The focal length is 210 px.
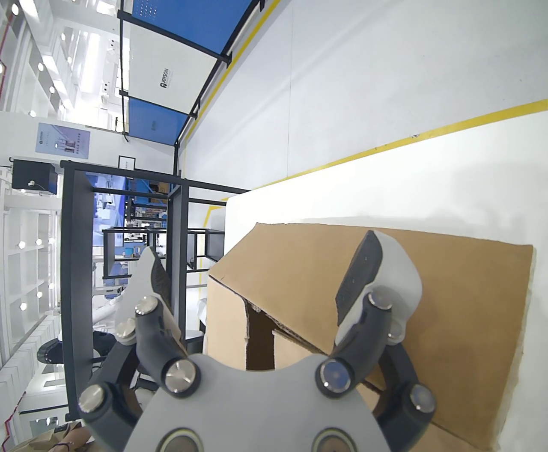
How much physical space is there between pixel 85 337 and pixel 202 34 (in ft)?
9.15

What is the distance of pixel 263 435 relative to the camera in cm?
4.7

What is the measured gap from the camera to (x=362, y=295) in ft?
0.26

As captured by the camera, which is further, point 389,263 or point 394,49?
point 394,49

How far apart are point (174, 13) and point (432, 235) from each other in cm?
286.6

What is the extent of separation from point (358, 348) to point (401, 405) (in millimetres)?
22

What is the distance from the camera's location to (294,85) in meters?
1.41

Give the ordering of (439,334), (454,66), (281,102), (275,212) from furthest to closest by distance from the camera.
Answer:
(281,102) → (454,66) → (275,212) → (439,334)

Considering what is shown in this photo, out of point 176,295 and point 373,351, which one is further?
point 176,295

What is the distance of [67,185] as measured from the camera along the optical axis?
1.840ft

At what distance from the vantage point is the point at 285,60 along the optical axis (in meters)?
1.53

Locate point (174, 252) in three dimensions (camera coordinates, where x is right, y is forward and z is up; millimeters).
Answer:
(-367, 805, -106)

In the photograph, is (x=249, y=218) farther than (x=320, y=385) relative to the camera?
Yes

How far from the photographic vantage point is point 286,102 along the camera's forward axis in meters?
1.45

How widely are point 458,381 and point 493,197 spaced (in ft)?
0.53

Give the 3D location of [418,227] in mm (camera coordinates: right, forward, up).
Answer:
(160, 217, -2)

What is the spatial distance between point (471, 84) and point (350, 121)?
0.48 metres

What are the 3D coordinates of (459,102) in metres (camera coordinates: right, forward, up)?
(0.660, 0.651, 0.431)

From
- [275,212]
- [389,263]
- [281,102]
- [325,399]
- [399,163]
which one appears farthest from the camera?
[281,102]

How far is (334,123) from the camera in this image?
3.570 ft

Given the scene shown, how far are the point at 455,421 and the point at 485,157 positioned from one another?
0.669ft

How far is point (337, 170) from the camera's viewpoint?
311 mm

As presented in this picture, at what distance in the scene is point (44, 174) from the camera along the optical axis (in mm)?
2585
